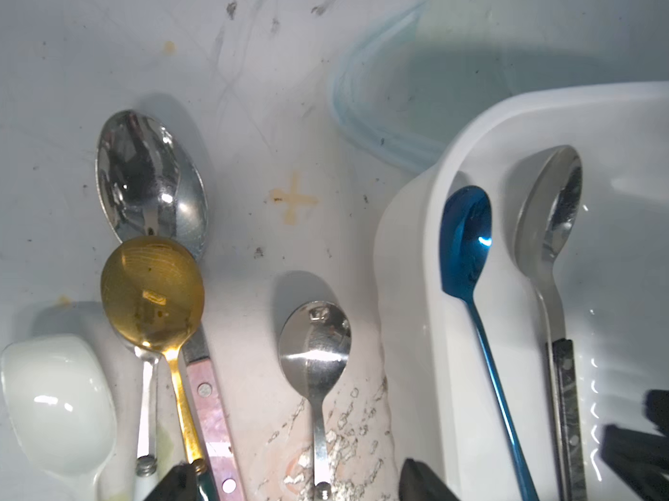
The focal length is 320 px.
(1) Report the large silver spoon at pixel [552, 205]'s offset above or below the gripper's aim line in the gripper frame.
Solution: Up by 4.8 centimeters
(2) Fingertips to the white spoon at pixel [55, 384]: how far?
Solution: 10.5 centimeters
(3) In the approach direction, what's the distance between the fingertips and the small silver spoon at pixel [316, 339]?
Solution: 5.4 centimeters
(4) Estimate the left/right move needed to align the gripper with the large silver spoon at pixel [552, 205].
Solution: Right by 12.2 centimeters
